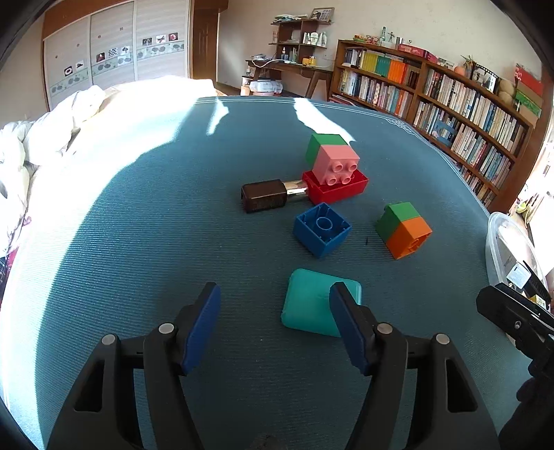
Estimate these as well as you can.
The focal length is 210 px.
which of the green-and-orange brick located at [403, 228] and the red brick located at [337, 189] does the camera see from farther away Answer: My answer is the red brick.
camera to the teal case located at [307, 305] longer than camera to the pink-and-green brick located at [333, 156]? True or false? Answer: false
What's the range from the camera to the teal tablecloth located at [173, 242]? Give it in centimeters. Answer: 15.5 centimeters, roughly.
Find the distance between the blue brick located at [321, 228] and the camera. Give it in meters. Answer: The depth is 0.146 meters.
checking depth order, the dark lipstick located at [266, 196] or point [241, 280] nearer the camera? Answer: Point [241, 280] is closer to the camera.
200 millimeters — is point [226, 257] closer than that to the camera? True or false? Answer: true
